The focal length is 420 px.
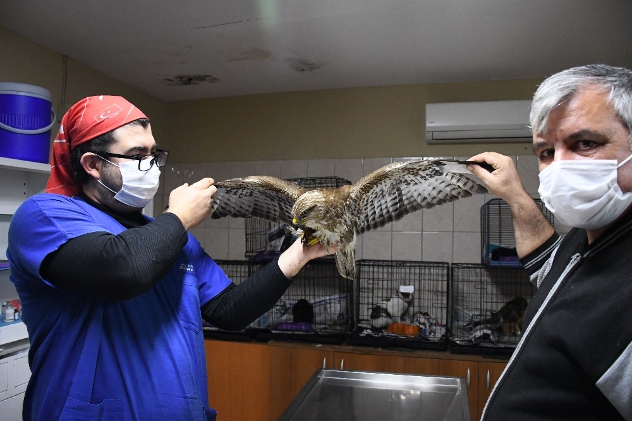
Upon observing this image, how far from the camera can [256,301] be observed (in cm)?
146

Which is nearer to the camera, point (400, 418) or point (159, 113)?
point (400, 418)

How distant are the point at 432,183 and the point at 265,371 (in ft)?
6.94

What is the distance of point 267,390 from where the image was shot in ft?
10.3

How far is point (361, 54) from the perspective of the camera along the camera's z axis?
308cm

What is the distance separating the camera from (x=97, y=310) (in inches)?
44.3

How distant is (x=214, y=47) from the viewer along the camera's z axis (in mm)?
3014

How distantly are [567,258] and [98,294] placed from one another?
116cm

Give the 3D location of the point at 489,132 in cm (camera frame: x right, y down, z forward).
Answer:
(141, -63, 341)

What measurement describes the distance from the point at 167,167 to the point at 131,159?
3157 millimetres

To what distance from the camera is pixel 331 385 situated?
2178mm

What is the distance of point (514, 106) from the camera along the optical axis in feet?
10.9

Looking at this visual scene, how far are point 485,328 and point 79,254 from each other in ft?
9.31

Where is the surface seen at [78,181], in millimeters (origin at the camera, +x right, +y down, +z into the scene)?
(-709, -88, 1254)

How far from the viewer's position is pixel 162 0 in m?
2.37

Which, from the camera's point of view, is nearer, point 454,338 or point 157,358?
point 157,358

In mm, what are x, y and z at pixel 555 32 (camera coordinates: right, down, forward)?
(1547, -1150, 2721)

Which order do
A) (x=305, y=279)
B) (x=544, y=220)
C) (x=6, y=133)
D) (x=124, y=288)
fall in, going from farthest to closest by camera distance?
(x=305, y=279)
(x=6, y=133)
(x=544, y=220)
(x=124, y=288)

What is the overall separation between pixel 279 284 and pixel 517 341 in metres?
2.22

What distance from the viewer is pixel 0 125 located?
7.07 feet

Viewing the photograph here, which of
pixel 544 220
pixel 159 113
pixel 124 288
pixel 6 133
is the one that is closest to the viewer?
pixel 124 288

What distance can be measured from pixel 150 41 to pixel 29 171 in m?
1.17

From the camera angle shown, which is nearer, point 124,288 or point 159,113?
point 124,288
